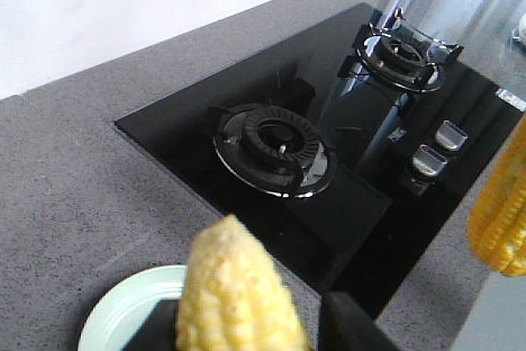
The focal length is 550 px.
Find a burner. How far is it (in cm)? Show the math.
Position in the image: (270, 146)
Edges: (217, 131), (332, 169)
Apparent size = √((332 − 217)² + (169 − 131)²) = 121 px
Actual size ≈ 16.6 cm
Depth = focal length × actual size / apparent size = 550 × 16.6 / 121 = 75.5 cm
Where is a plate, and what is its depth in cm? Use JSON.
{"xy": [118, 315], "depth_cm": 52.2}
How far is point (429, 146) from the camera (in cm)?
88.9
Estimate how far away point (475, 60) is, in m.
1.174
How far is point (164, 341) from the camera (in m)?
0.093
